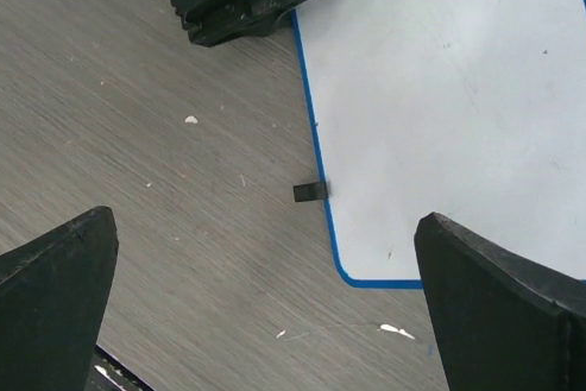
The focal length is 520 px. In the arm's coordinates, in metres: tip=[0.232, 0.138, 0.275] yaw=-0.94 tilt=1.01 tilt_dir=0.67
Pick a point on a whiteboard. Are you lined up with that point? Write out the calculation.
Whiteboard: pixel (468, 100)
Where the gripper would land if it went straight down: (291, 229)
Gap right in the image ~ 0.095 m
Gap up in the image ~ 0.064 m
Image right, in the arm's axes = (cos(yaw), sin(yaw)) = (cos(-0.94), sin(-0.94)) = (0.590, -0.808)
Image up, in the arm's axes = (-sin(yaw), cos(yaw)) = (0.808, 0.590)
Move = gap right * image right + gap up * image up = 0.095 * (0.590, -0.808) + 0.064 * (0.808, 0.590) = (0.108, -0.039) m
Target = tip + move = (0.232, 0.138) + (0.108, -0.039) = (0.340, 0.099) m
Length of the move = sqrt(0.108**2 + (-0.039)**2) = 0.115 m
Lined up (within 0.02 m)? 0.115 >= 0.02, so no
